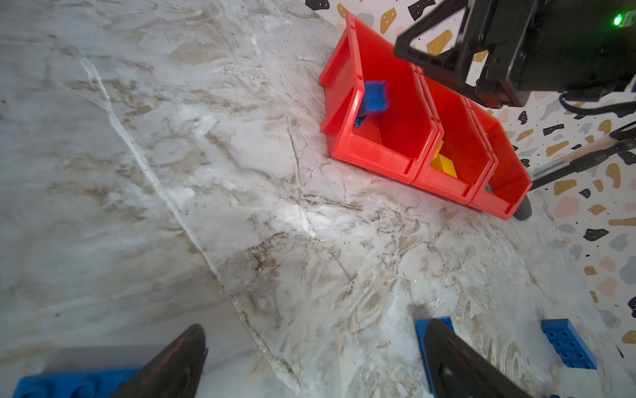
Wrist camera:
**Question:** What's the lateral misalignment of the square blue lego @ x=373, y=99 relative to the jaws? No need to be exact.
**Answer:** Roughly 9 cm to the right for the square blue lego @ x=373, y=99.

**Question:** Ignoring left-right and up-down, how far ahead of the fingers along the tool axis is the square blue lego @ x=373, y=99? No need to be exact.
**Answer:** I'd say 27 cm.

